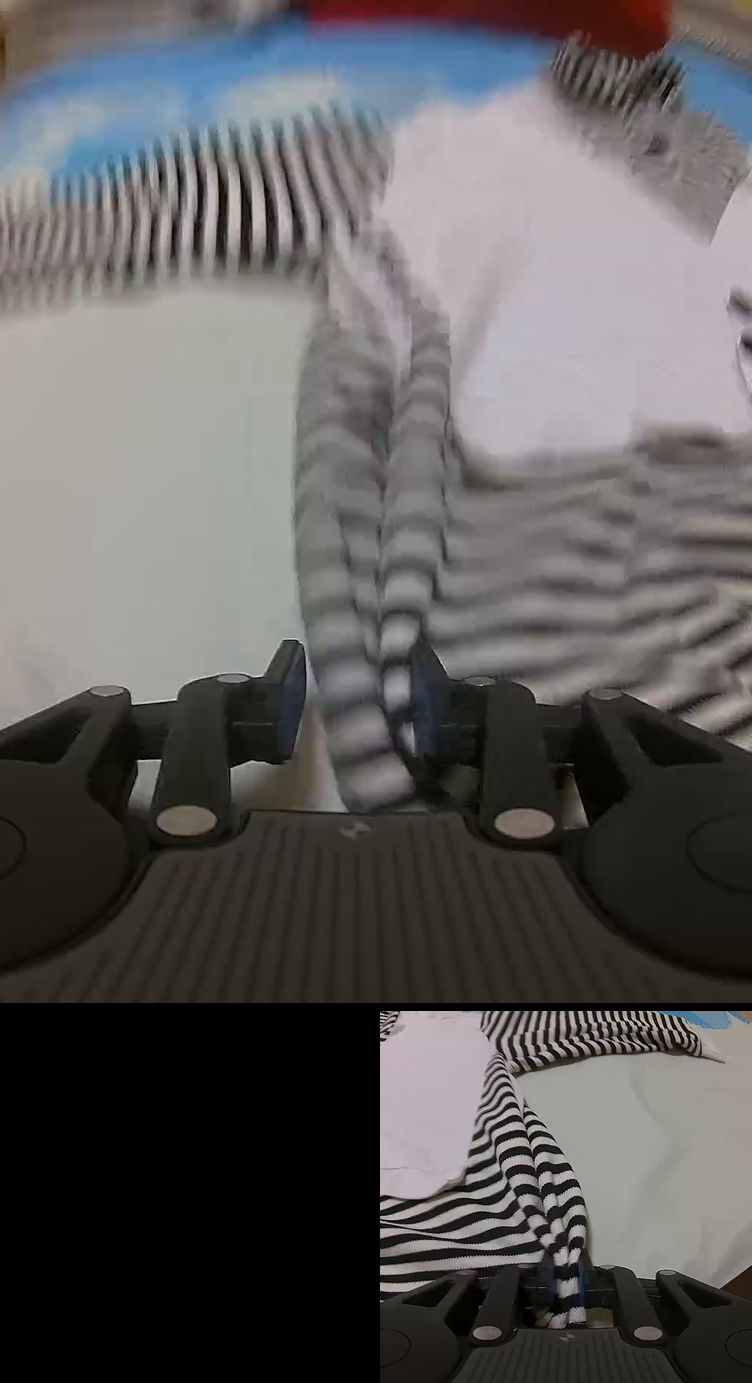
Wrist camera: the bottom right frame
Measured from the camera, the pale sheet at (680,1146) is 9.3 in away.
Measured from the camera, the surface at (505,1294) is 3.1 in away.
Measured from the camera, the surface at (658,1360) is 1.9 in away.
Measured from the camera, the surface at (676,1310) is 2.7 in away.
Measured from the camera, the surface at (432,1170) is 7.8 in away.
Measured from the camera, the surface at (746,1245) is 7.2 in away.
